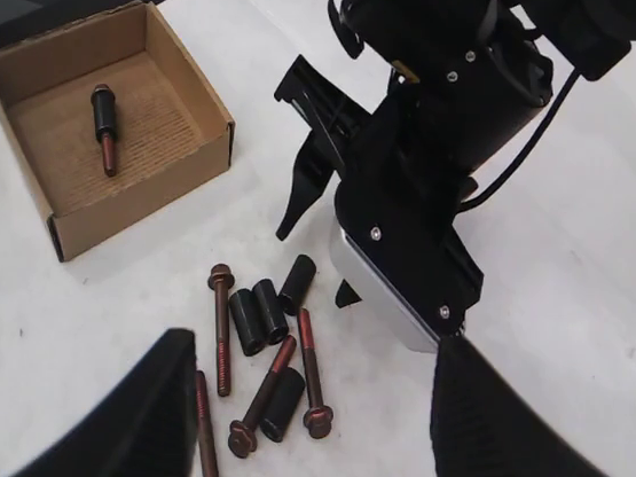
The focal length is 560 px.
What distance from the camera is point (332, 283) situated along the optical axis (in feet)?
1.19

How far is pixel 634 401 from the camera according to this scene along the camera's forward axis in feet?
1.11

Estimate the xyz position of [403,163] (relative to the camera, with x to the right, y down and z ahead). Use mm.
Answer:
(38, -33, 248)

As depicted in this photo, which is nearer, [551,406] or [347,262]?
[347,262]

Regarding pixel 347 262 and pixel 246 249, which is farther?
pixel 246 249

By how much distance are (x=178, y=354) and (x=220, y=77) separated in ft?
1.22

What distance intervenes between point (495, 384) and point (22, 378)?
0.29m

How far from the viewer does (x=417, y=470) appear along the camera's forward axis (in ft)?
1.03

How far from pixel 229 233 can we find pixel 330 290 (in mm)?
76

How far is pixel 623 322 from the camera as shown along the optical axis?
362 millimetres

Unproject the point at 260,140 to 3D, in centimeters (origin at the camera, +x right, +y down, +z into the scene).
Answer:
(-4.2, -7.2, 41.2)

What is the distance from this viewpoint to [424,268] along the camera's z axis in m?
0.24

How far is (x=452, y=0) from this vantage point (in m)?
0.22

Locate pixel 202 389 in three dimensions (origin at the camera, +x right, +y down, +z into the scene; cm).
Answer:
(-6.3, 8.2, 31.5)

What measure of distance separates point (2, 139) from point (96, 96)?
0.227ft

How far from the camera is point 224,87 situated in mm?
436

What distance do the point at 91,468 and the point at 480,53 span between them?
207 millimetres

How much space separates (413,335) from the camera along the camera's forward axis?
0.24 m

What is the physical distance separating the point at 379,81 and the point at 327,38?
0.06m

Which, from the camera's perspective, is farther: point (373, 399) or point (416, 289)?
point (373, 399)

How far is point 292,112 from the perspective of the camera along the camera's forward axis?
0.43m
